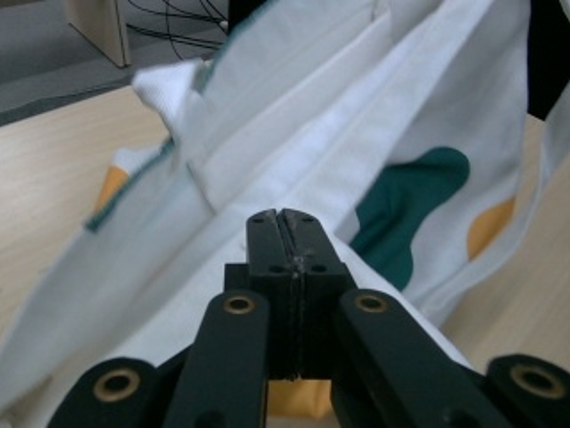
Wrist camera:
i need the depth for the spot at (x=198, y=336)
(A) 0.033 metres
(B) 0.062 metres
B
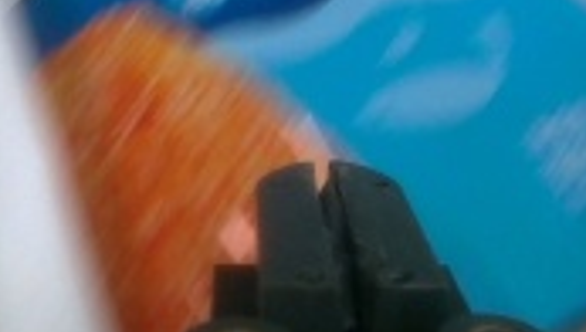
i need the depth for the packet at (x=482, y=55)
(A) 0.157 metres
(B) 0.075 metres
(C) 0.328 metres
A
